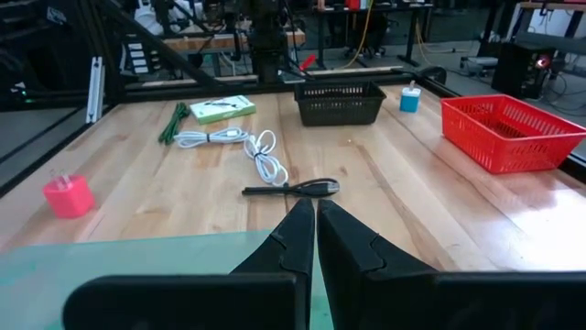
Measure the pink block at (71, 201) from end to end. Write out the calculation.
True span ~ 4.4 cm
Endpoints: (62, 180), (77, 216)
Span in the image = sqrt((77 - 62)**2 + (216 - 180)**2) = 39 px
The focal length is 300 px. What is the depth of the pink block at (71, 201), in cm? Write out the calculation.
Depth = focal length * true span / span in the image = 300 * 4.4 / 39 = 33.8 cm
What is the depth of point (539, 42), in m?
2.85
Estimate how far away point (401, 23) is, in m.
4.34
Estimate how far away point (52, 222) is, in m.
0.33
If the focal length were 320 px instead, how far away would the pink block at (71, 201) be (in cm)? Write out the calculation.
Depth = focal length * true span / span in the image = 320 * 4.4 / 39 = 36.1 cm
